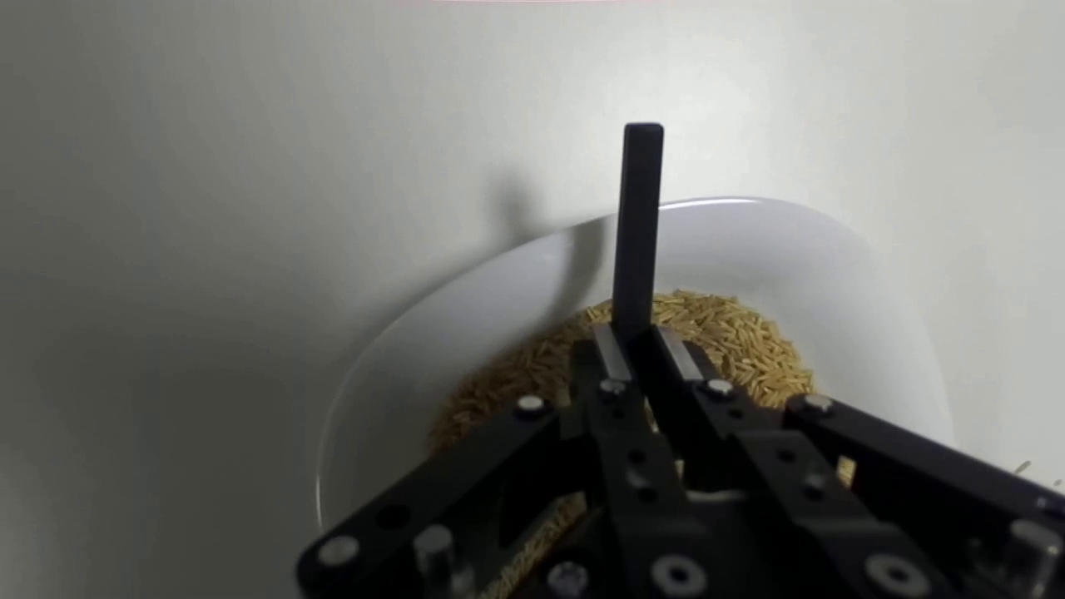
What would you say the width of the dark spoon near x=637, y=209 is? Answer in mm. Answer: Roughly 10mm.
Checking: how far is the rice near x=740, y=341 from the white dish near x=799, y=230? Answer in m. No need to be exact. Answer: Approximately 0.04m.
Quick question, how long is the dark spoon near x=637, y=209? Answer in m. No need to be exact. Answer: Around 0.06m long.
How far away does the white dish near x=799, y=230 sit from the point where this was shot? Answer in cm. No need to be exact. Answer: Looks like 20cm.
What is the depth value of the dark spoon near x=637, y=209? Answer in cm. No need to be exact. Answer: The depth is 15cm.
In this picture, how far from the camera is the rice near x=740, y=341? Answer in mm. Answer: Somewhere near 217mm.
